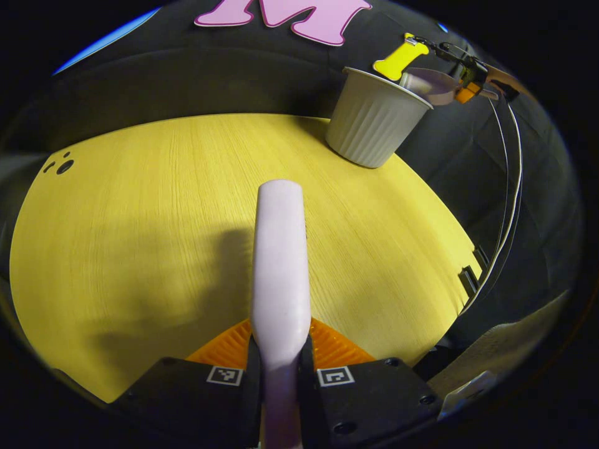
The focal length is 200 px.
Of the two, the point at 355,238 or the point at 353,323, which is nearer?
the point at 353,323

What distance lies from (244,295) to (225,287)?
24 millimetres

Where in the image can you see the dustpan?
(431, 85)

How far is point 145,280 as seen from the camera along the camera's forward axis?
0.548ft

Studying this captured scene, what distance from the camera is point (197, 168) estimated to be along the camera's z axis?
0.948 feet

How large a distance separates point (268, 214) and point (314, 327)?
0.10 metres

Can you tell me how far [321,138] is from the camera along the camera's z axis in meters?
0.49

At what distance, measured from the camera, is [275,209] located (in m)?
0.15

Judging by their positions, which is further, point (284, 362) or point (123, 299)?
point (123, 299)

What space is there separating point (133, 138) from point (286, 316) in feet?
1.59

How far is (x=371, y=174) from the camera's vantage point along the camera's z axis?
0.46 m

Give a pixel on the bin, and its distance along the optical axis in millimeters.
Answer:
[374, 118], 350 millimeters

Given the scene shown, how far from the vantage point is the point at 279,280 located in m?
0.12

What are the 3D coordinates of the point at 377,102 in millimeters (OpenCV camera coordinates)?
(169, -283, 317)

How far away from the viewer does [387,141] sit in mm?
391

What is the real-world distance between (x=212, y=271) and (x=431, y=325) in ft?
1.23

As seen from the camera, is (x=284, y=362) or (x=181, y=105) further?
(x=181, y=105)

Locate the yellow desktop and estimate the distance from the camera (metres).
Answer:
(141, 218), 0.206 metres

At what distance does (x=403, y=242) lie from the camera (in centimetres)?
34.8

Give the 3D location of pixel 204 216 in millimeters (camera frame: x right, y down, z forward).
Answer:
(-126, -12, 243)
